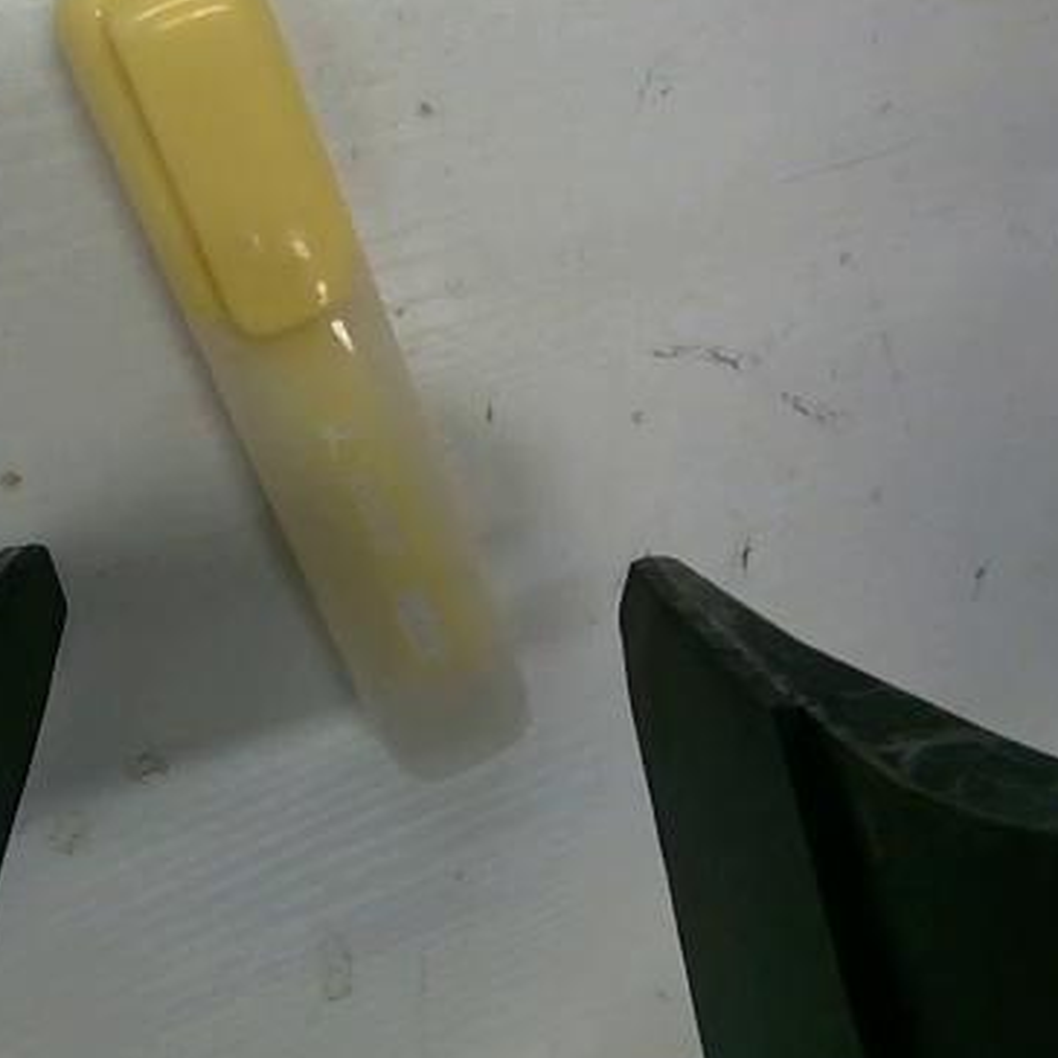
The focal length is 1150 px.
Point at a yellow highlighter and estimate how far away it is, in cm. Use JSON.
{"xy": [170, 33], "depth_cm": 13.0}
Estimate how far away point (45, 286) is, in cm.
14.3
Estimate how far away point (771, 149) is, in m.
0.167
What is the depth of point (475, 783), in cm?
18.5
